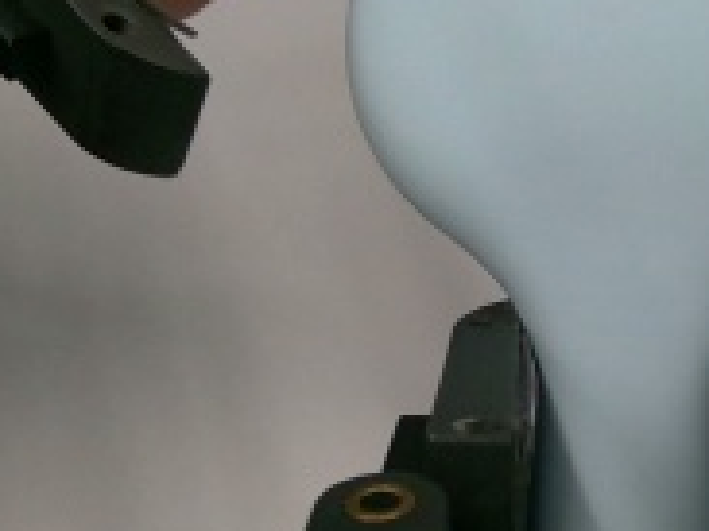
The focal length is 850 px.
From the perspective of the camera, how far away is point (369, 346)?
349 mm

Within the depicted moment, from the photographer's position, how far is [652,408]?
0.272 feet

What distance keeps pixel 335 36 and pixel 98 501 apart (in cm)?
26.2

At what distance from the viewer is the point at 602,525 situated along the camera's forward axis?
0.267ft

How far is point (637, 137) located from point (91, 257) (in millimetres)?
328

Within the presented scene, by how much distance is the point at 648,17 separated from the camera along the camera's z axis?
0.260ft

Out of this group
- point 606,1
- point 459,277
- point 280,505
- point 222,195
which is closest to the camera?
point 606,1

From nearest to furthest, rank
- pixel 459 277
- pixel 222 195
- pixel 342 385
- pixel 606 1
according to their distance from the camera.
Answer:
1. pixel 606 1
2. pixel 342 385
3. pixel 459 277
4. pixel 222 195

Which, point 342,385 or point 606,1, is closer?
point 606,1

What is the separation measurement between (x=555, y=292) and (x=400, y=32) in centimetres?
3.1

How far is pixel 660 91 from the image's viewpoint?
80 millimetres

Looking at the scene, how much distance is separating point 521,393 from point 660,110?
31 millimetres

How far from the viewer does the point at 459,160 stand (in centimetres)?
8.7

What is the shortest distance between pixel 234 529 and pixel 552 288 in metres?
0.246

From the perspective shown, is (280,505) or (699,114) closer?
(699,114)

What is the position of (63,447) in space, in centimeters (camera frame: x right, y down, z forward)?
(-10.2, 6.7, 33.0)

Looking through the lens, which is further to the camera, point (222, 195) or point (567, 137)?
point (222, 195)

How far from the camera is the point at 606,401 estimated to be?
0.277 feet

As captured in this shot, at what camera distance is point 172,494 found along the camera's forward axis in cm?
31.7

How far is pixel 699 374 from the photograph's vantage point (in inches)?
3.28

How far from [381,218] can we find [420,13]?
0.304 metres

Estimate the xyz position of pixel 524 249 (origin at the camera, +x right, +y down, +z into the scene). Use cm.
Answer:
(1.8, -0.2, 8.8)

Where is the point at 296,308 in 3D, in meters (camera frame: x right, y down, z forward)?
(-0.022, 0.018, 0.362)
